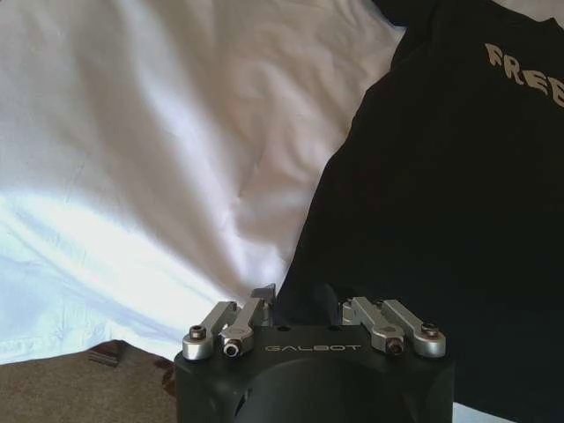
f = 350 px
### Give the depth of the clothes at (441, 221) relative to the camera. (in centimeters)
28.4cm

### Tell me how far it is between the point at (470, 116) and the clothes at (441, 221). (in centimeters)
15.8cm

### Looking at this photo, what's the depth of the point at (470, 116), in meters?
0.371m

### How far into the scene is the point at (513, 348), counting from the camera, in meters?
0.267m

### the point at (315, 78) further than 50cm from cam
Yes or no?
no

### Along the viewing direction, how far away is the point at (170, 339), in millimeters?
274mm

